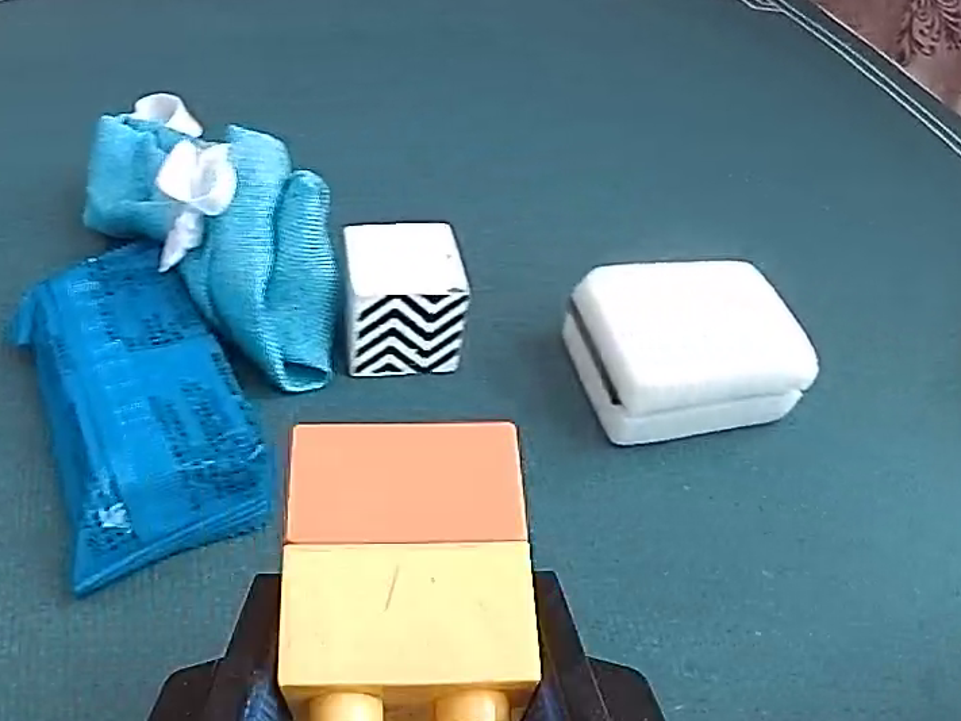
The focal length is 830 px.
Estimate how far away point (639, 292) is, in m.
0.219
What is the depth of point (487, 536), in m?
0.104
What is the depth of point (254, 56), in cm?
36.6
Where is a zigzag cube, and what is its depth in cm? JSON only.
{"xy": [403, 268], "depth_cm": 21.6}
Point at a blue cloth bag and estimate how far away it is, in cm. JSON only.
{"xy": [260, 275], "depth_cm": 19.9}
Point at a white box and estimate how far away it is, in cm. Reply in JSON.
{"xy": [680, 348], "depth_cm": 20.7}
